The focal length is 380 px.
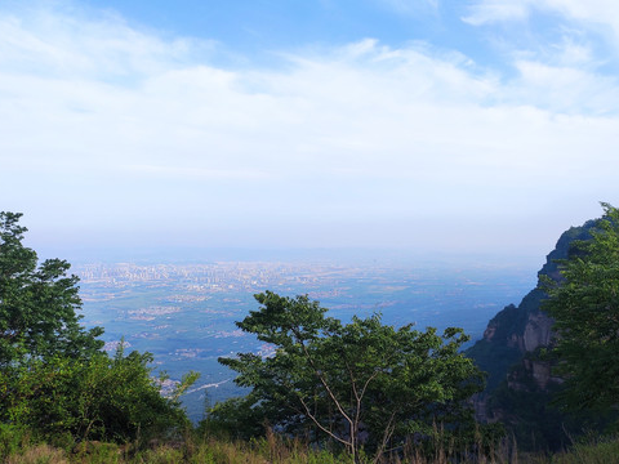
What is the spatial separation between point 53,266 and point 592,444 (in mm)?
21706

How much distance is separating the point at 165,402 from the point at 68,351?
7923mm

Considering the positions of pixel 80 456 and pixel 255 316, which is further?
pixel 255 316

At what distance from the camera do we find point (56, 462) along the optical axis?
23.8ft

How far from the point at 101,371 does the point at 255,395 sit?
553cm

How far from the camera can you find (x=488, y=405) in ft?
173

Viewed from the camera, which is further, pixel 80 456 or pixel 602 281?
pixel 602 281

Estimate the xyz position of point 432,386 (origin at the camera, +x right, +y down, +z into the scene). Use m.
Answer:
(3.82, 4.76, 11.69)

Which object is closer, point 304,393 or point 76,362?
point 304,393

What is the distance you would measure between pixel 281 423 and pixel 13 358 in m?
11.1

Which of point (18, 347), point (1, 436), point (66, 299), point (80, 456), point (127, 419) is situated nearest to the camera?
point (80, 456)

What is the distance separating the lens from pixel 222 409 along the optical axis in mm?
14600

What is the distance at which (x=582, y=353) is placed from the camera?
11.9m

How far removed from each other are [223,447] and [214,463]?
85 cm

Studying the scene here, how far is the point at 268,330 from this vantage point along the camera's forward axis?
11.1 metres

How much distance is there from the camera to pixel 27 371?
14149mm

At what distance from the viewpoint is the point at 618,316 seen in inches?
428

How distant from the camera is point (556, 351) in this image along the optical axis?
1286cm

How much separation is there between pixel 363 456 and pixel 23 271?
18.0 metres

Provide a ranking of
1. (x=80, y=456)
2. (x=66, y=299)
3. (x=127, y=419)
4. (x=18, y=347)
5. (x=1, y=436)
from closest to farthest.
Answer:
(x=80, y=456) → (x=1, y=436) → (x=127, y=419) → (x=18, y=347) → (x=66, y=299)

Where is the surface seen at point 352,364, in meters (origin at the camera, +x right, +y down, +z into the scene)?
(1.35, 4.08, 11.74)

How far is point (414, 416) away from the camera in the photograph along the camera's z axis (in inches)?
567

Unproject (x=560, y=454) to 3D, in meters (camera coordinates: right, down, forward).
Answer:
(4.03, 3.57, 6.00)
